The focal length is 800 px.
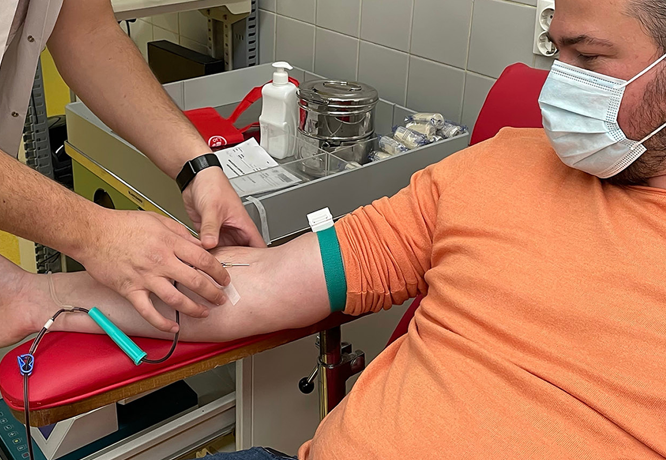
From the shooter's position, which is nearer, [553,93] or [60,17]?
[553,93]

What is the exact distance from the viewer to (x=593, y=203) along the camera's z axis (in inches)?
42.5

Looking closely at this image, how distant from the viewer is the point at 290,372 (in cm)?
137

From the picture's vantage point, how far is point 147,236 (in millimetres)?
1046

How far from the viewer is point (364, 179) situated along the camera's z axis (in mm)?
1553

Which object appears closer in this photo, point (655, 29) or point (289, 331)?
point (655, 29)

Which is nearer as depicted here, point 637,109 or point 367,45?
point 637,109

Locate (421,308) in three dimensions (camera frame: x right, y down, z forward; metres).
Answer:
(0.12, 0.11, 1.16)

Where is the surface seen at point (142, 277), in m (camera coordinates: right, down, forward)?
(-0.25, 0.06, 1.04)

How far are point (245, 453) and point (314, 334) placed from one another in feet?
1.02

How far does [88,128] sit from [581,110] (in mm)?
1138

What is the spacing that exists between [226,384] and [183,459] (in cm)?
14

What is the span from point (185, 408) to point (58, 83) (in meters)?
2.01

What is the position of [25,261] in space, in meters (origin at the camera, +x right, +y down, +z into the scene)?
(-0.93, 0.10, 2.37)

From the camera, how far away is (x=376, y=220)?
1203mm

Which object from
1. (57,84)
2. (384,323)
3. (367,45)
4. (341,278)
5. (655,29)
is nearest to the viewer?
(655,29)

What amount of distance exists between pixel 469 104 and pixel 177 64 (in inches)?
38.0

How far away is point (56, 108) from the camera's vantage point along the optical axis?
9.99 feet

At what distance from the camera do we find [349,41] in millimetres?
2015

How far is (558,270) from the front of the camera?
104 cm

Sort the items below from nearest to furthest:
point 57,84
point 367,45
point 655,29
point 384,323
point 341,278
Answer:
1. point 655,29
2. point 341,278
3. point 384,323
4. point 367,45
5. point 57,84

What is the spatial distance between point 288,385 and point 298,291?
289mm

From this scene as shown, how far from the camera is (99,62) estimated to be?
4.32 feet
